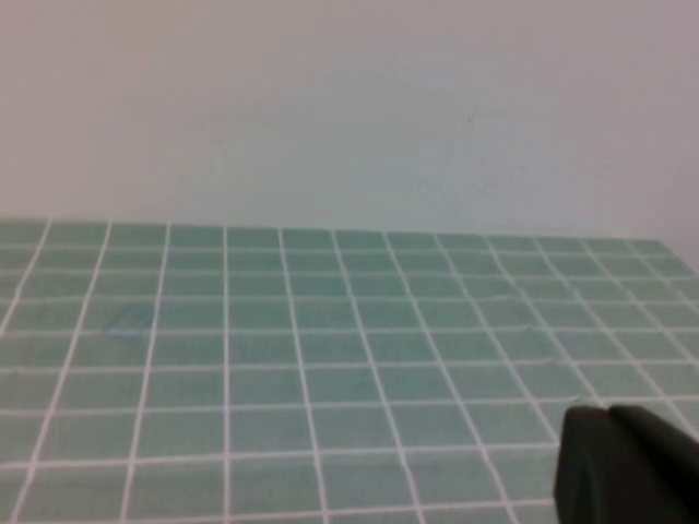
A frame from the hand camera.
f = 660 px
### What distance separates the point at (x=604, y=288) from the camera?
The point at (x=604, y=288) sits about 588mm away.

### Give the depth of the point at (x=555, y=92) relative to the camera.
The point at (x=555, y=92) sits about 583mm away.

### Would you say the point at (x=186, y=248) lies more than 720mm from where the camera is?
No

